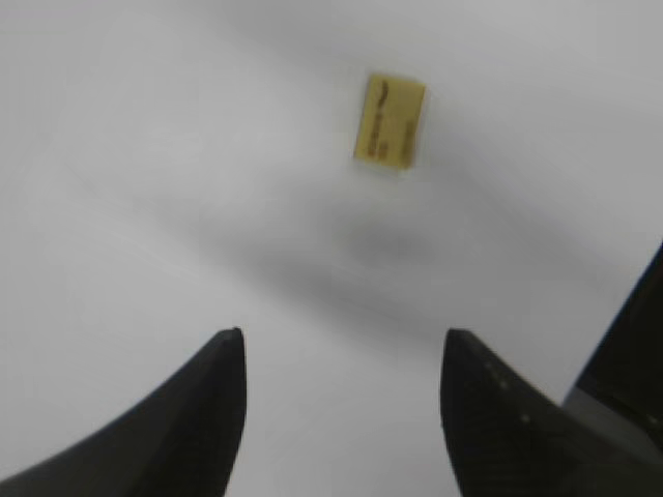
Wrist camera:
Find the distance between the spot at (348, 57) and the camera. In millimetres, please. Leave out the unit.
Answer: 192
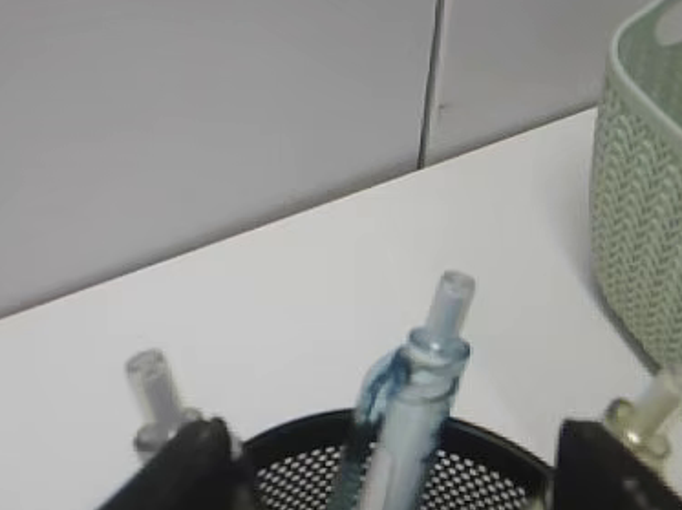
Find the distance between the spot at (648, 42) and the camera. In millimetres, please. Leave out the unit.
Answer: 275
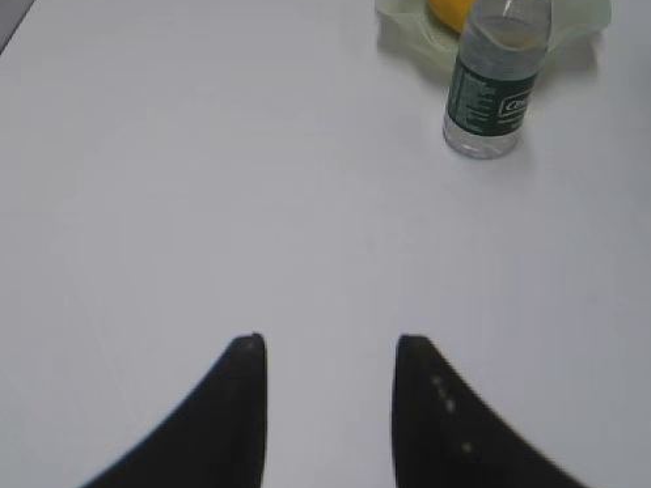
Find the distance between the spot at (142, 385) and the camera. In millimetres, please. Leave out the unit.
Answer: 375
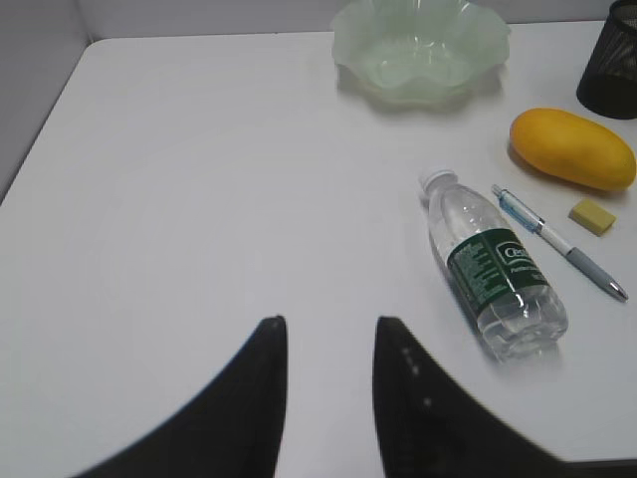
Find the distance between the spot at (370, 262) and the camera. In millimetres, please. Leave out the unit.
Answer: 427
